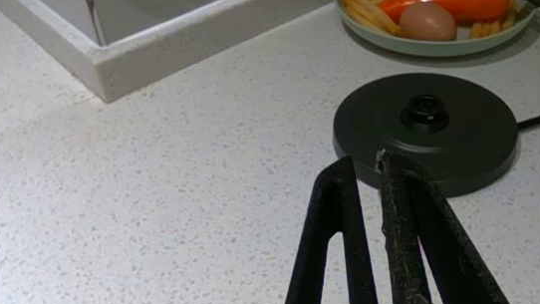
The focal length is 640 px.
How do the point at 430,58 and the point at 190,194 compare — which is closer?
the point at 190,194

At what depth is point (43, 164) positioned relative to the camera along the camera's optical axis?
517 millimetres

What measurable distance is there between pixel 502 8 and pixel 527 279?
0.959 feet

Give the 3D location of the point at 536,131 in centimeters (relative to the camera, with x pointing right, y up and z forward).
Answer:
(20.5, 1.6, 48.2)

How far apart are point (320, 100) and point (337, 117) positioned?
0.050 metres

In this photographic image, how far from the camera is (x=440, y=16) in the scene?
0.563 metres

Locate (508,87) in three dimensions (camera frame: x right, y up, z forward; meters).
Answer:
(0.200, 0.054, 0.529)

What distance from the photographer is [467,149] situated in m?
0.451

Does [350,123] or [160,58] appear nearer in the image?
[350,123]

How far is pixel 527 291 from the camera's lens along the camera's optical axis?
37.1cm

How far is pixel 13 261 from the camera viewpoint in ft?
1.444

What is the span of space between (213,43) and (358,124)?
18.9 cm

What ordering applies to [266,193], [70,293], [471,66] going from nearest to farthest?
[70,293] → [266,193] → [471,66]

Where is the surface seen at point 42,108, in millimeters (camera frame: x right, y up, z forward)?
(-194, 37, 577)

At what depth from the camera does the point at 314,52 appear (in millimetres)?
606

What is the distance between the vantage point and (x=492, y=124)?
46.8 centimetres

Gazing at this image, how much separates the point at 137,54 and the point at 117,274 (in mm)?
221

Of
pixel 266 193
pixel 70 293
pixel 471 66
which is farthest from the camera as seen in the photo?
pixel 471 66

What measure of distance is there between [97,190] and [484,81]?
326 mm

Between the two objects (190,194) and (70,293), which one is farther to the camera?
(190,194)

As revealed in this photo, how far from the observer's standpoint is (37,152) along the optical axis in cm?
53.0

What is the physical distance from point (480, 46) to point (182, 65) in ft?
0.871

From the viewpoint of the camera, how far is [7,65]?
2.104 feet
